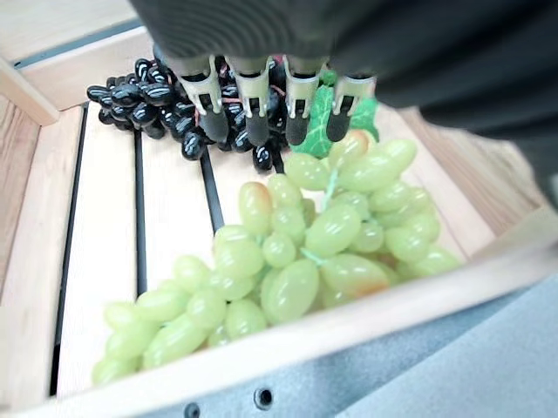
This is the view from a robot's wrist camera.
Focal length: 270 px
Give the depth of the spot at (281, 233) relative to the camera. No need to be exact.
Answer:
136 millimeters.
What is the distance between the camera and the spot at (384, 384)? No need to be exact.
Answer:
136 millimeters.
Depth of the spot at (12, 27) from the viewer? No need to be exact.
Answer:
257 millimeters.
What's the camera's distance to the spot at (128, 87)? No need to be exact.
Answer:
249 millimeters.
camera to the spot at (364, 315) distance pls
No need to be exact.
Answer:
110 millimeters.
